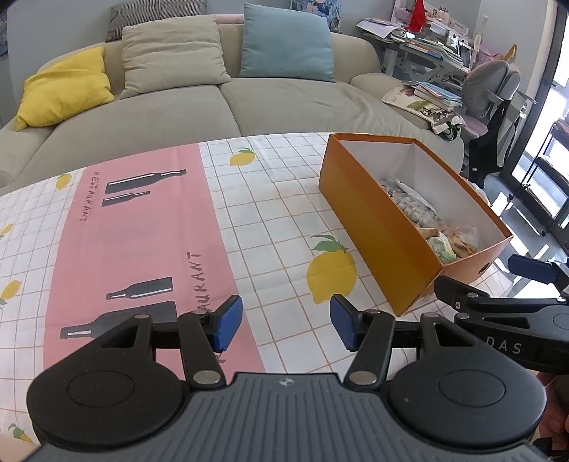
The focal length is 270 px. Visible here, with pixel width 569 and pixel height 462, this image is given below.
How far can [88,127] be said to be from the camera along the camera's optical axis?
602mm

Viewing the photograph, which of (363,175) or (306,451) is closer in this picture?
(306,451)

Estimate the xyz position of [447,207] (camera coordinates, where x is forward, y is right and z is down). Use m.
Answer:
(0.435, 0.305, -0.058)

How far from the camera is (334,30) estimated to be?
1.144 metres

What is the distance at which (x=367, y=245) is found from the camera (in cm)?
37.2

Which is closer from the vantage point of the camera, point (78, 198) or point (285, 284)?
point (285, 284)

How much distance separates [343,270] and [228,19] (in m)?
1.313

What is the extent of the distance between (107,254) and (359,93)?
1084 mm

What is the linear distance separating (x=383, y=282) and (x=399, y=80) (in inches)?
50.34

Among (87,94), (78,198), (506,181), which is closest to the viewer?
(78,198)

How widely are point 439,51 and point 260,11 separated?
861 millimetres

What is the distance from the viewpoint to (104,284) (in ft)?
0.984

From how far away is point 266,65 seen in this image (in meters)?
0.976

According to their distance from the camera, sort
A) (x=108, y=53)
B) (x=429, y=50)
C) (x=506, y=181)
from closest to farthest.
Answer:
(x=108, y=53)
(x=429, y=50)
(x=506, y=181)

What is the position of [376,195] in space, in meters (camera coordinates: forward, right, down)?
(0.334, 0.119, -0.055)

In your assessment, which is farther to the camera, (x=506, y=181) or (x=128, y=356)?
(x=506, y=181)

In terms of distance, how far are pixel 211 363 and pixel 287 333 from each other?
24.4 cm

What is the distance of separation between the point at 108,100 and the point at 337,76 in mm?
1110

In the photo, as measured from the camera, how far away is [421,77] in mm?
1215

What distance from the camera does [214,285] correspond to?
1.077ft

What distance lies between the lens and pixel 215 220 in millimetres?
407

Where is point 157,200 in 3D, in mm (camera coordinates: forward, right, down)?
(423, -224, -65)

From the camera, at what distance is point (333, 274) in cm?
36.2
